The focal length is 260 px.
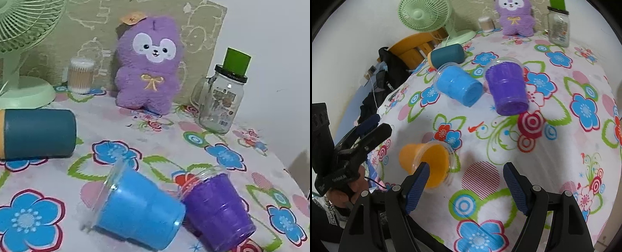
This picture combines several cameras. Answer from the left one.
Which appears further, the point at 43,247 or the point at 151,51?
the point at 151,51

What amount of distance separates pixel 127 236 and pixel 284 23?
2.285ft

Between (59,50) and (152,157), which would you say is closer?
(152,157)

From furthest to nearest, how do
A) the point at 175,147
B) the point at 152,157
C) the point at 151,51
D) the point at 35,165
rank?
the point at 151,51
the point at 175,147
the point at 152,157
the point at 35,165

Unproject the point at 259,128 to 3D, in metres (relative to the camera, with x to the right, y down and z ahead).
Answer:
(0.327, -0.011, 0.780)

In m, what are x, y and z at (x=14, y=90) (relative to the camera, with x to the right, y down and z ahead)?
(-0.272, -0.088, 0.473)

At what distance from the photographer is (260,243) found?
0.300 metres

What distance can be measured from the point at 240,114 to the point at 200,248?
547 millimetres

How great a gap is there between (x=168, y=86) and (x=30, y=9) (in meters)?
0.314

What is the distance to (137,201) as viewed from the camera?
0.224 metres

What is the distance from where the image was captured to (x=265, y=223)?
34.5 cm

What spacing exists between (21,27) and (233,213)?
392 millimetres

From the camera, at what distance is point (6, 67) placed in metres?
0.454

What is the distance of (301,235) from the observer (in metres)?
0.348

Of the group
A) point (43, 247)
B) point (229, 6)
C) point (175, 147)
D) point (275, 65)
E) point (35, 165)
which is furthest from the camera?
point (275, 65)

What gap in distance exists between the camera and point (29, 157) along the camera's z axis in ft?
1.074

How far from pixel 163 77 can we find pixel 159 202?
359 mm

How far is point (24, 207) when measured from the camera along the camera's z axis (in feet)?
0.812

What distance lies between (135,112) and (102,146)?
17.3cm

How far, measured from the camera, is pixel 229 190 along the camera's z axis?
0.898 ft

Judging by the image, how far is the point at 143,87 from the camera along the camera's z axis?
1.775 feet

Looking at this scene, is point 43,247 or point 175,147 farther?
point 175,147

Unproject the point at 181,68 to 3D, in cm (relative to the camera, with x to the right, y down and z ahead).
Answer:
(6.9, -14.7, 65.7)
